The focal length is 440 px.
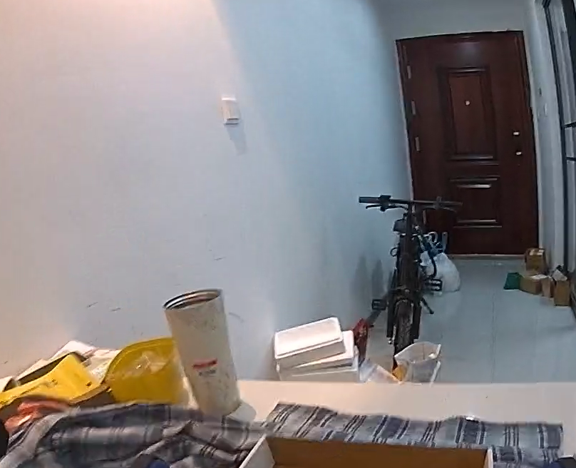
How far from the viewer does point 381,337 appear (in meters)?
2.385

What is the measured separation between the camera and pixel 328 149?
2.279 meters

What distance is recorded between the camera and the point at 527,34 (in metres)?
3.294

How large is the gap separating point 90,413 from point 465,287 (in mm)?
3164

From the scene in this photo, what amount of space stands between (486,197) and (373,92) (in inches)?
62.71

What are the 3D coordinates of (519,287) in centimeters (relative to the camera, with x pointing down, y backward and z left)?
(35.3, -297.9, -174.4)

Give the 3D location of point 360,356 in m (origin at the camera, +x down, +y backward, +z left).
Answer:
(0.527, -1.824, -0.311)

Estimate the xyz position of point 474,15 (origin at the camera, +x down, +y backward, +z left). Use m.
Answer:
(-2.167, -3.518, -1.616)

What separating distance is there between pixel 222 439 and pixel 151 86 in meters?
0.980

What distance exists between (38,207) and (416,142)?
3.745 m

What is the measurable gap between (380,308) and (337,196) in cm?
82.9

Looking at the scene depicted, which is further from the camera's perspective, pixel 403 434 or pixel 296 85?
pixel 296 85

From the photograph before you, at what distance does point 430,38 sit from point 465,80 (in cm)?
53.9

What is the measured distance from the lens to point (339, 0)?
100.81 inches

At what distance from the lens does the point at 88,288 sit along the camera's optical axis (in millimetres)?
919

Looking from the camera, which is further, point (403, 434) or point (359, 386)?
point (359, 386)

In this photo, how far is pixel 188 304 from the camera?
0.576 metres

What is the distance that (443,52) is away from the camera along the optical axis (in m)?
3.776

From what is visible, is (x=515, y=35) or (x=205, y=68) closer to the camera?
(x=205, y=68)

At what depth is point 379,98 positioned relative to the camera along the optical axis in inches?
129.27

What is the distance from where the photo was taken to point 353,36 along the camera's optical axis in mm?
2759

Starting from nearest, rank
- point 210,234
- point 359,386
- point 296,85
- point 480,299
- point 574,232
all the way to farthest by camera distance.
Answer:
point 359,386 < point 210,234 < point 296,85 < point 574,232 < point 480,299

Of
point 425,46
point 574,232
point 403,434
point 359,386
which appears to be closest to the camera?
point 403,434
